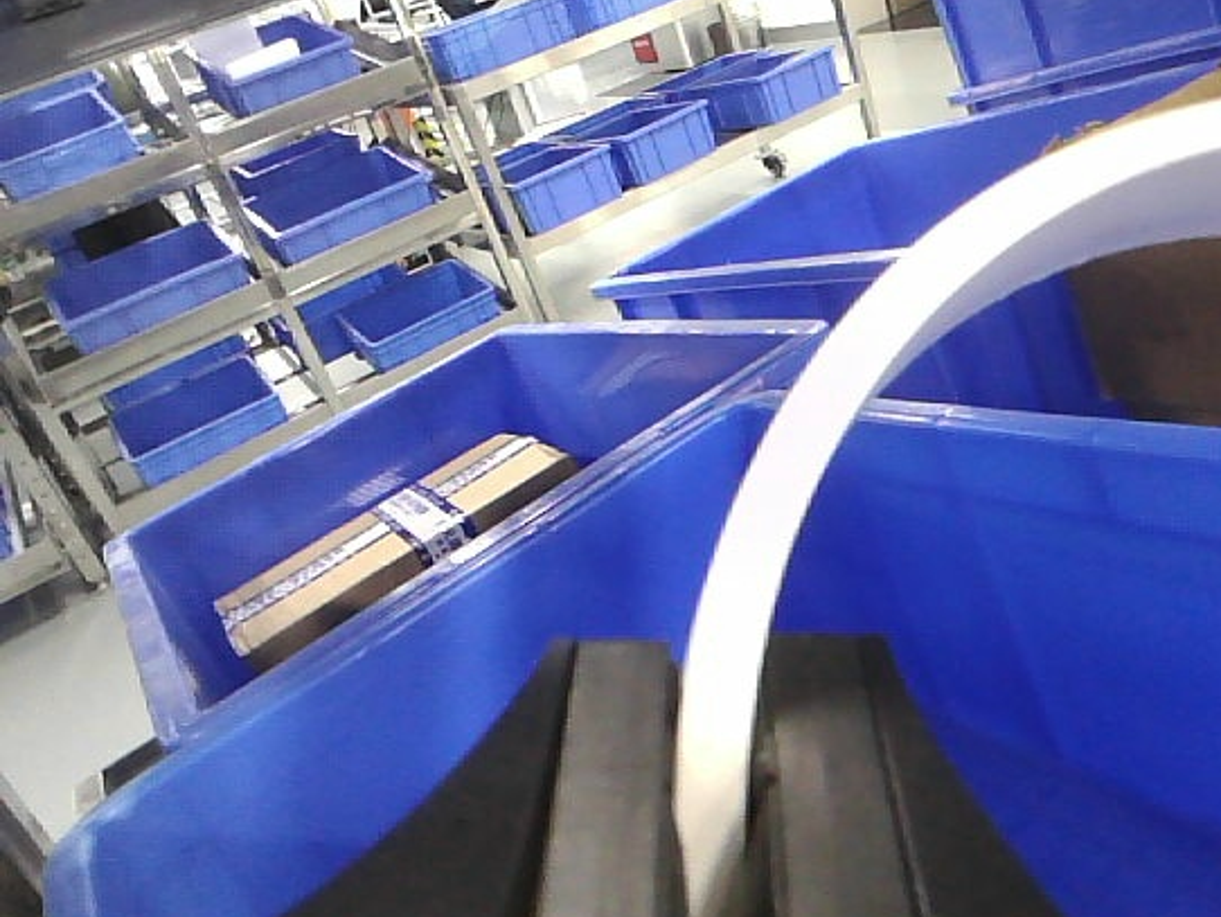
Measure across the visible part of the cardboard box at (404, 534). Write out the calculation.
Actual span ≈ 25.4 cm
Edge pixels: (229, 642), (548, 446)
Apparent span = √((548 - 229)² + (642 - 446)²) = 374 px
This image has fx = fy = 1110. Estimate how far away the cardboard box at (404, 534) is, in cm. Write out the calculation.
Depth = focal length · actual span / apparent span = 1110 · 25.4 / 374 = 75.4 cm
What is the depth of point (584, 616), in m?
0.487
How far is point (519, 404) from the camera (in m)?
0.916
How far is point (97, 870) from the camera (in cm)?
36.5
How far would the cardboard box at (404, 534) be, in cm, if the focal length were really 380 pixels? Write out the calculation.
Depth = focal length · actual span / apparent span = 380 · 25.4 / 374 = 25.8 cm
